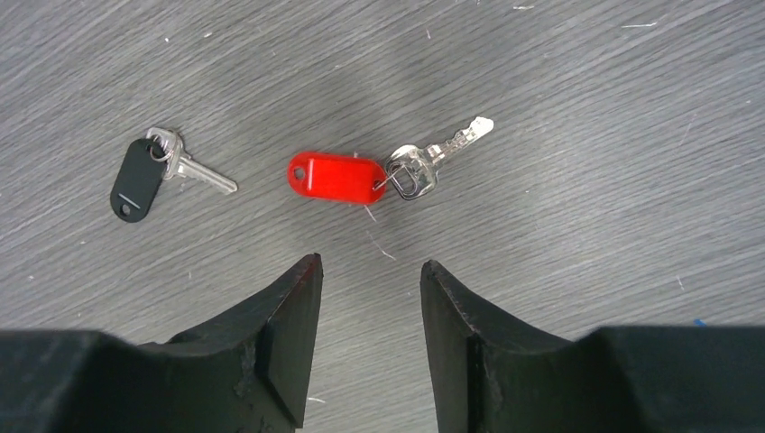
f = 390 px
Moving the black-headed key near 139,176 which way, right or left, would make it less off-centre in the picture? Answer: Right.
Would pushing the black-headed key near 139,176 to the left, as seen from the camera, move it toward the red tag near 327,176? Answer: No.
